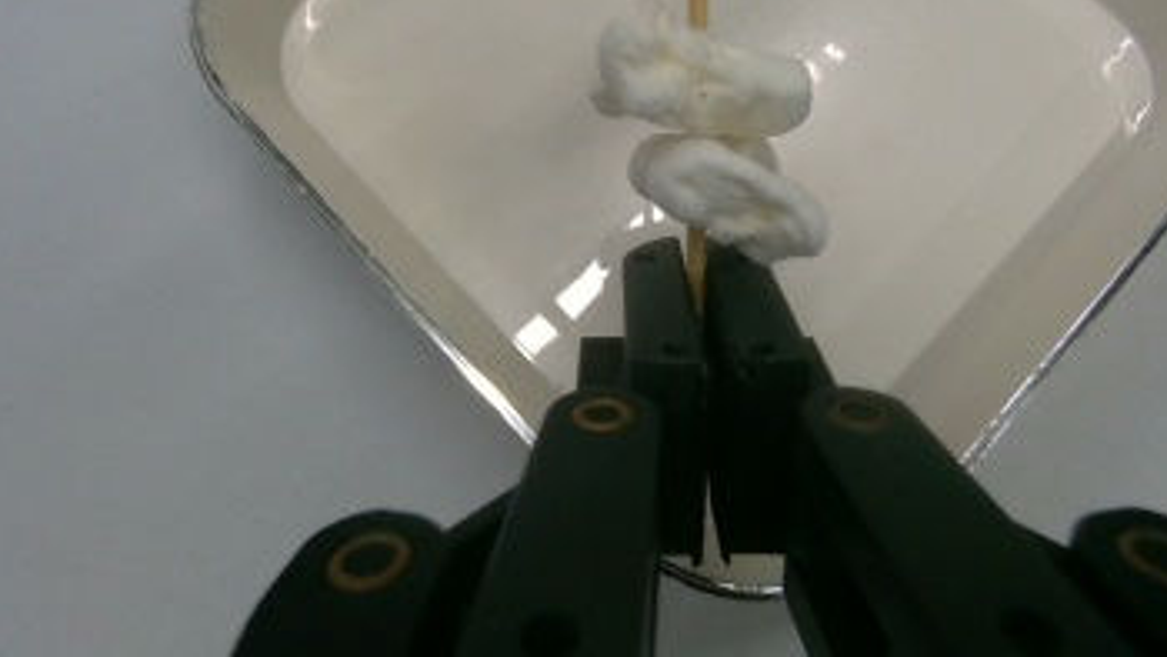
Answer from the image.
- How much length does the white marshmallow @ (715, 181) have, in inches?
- 1.0 inches
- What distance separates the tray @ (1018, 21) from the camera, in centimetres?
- 14.6 centimetres
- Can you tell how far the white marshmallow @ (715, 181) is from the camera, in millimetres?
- 91 millimetres
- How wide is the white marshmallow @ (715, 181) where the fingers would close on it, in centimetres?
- 1.4 centimetres
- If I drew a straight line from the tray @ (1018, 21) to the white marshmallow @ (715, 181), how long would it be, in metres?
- 0.097 metres
